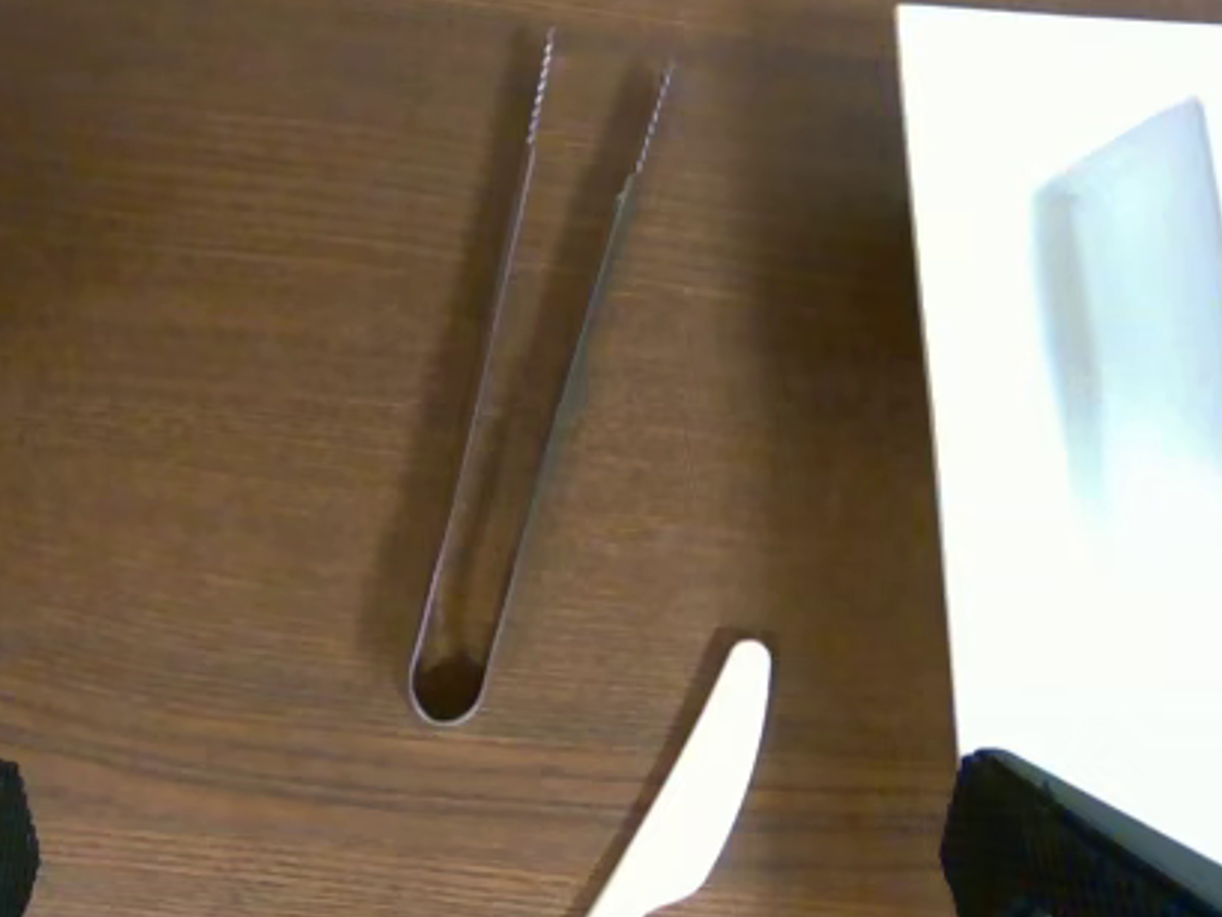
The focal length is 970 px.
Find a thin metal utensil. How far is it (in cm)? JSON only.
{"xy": [569, 404], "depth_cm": 30.6}
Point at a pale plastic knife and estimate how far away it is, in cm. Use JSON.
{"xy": [682, 834], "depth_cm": 27.2}
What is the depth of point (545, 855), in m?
0.271
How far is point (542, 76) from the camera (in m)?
0.336
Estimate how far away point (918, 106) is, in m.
0.280
